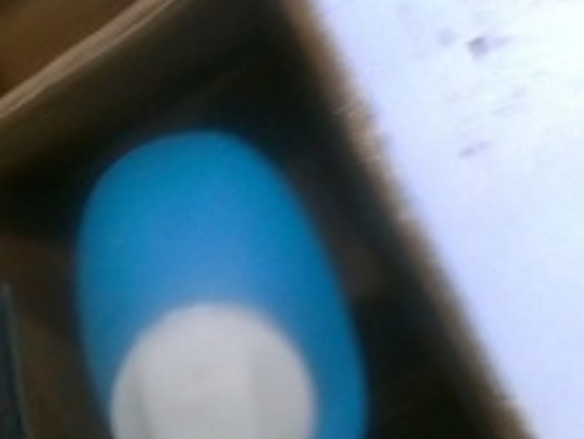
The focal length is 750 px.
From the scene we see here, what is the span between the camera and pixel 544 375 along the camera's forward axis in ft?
1.040

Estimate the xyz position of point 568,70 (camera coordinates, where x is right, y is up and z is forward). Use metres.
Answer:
(0.113, 0.060, 0.311)

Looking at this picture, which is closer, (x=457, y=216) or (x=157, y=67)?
(x=157, y=67)

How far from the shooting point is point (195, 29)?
0.202 meters

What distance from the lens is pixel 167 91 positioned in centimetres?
26.6

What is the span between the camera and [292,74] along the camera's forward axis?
30.3 cm

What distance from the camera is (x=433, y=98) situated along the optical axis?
1.022 ft

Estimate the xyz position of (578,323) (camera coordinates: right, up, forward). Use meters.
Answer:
(0.121, -0.044, 0.316)

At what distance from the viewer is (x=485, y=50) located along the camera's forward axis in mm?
311

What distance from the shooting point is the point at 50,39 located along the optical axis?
30.5 cm

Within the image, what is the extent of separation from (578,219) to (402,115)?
0.085 metres

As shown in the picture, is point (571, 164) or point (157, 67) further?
point (571, 164)

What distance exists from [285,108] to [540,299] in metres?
0.133

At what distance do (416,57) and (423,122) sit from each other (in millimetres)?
27

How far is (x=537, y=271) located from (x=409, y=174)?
0.222 ft

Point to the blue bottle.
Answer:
[219,323]

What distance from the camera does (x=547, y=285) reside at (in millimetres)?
315
